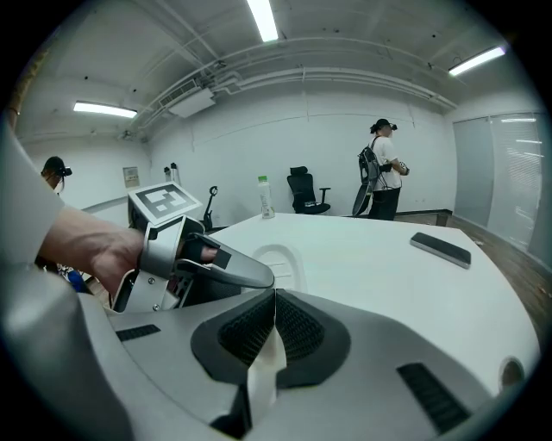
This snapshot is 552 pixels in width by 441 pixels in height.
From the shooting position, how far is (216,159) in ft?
8.16

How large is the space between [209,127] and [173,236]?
3.35 meters

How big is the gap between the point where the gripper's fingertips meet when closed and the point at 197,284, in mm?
98

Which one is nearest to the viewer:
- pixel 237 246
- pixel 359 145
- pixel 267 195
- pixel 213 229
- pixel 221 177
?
pixel 237 246

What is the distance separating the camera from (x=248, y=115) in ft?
6.94

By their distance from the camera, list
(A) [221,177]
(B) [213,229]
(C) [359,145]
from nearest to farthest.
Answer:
1. (C) [359,145]
2. (A) [221,177]
3. (B) [213,229]

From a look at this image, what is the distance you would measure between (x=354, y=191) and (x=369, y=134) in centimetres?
119.6

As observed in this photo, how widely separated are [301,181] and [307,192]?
236mm

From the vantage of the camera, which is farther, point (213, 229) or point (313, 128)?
point (213, 229)

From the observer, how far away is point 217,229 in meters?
3.04

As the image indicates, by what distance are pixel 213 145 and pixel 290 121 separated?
1.67 m

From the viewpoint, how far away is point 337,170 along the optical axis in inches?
89.66

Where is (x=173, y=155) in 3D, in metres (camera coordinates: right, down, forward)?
(-2.641, -1.756, 2.552)

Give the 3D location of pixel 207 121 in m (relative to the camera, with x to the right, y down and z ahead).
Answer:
(-1.550, -2.284, 2.209)

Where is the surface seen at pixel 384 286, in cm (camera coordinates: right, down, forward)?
(18.0, 10.5, 17.1)

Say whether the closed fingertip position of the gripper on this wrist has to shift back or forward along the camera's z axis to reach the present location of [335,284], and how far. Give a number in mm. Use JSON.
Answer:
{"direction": "forward", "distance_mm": 98}

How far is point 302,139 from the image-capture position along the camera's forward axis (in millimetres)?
2173

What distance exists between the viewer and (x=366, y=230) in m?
0.37

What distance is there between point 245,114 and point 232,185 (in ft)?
4.98

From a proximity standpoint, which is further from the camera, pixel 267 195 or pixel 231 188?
pixel 231 188

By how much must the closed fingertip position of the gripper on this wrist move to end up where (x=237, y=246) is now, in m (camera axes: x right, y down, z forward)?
(-0.119, 0.018, 0.289)

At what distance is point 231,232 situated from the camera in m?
0.51

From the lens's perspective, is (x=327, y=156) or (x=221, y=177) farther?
(x=221, y=177)

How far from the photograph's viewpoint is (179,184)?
278.2cm

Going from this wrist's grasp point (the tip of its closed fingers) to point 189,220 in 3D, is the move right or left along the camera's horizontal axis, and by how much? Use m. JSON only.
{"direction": "left", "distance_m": 0.086}

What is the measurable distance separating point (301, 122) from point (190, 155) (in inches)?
100.83

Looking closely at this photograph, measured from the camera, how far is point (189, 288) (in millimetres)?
129
